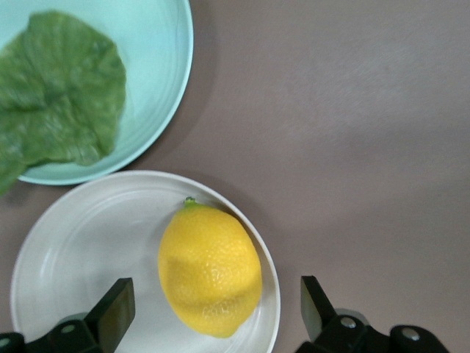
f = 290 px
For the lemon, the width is 0.070 m.
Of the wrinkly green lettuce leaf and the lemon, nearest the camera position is the lemon.
